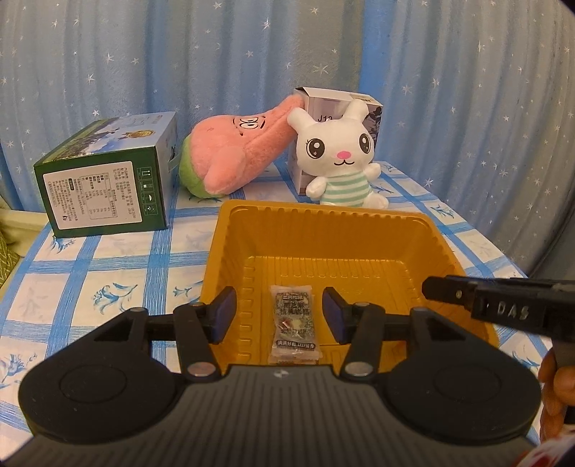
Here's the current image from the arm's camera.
Prompt: What distance is the spot at pixel x=220, y=273 from the camera at? Reply in plain English.
Response: The camera is separated from the spot at pixel x=220, y=273 by 22.6 cm.

Prompt: closer one? the spot at pixel x=133, y=89 / the spot at pixel x=435, y=152
Reply in plain English.
Response: Measured from the camera, the closer of the spot at pixel x=133, y=89 and the spot at pixel x=435, y=152 is the spot at pixel x=133, y=89.

Prompt: What's the camera's distance to the spot at pixel x=265, y=386? Reply in plain English.
Response: Seen from the camera, the spot at pixel x=265, y=386 lies at a depth of 5.4 cm.

